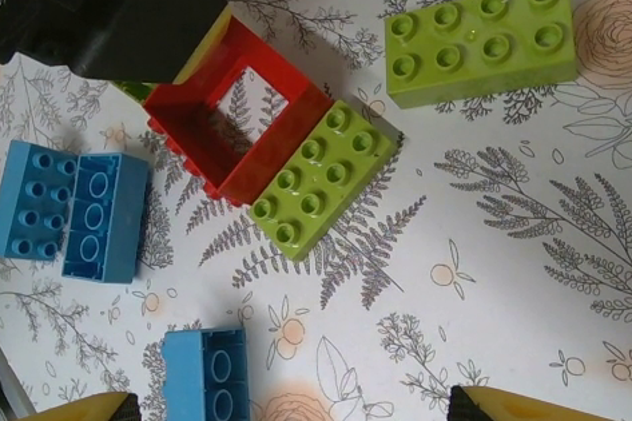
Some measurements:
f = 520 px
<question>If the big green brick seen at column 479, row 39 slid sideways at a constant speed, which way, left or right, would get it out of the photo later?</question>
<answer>left</answer>
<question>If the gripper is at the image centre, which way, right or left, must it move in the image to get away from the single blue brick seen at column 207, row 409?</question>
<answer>right</answer>
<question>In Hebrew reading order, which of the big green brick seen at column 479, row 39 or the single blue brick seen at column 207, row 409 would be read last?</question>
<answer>the single blue brick</answer>
